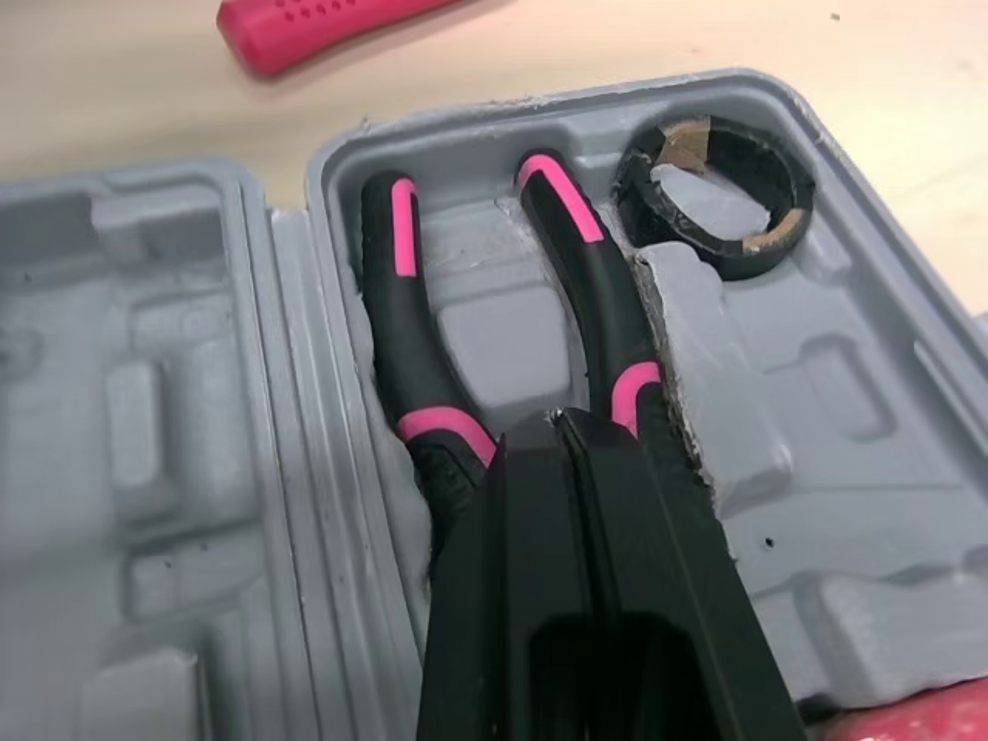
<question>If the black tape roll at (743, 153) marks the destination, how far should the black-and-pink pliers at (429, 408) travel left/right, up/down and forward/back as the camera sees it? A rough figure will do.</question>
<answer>7 cm right / 6 cm up / 4 cm forward</answer>
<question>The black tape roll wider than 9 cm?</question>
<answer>no</answer>
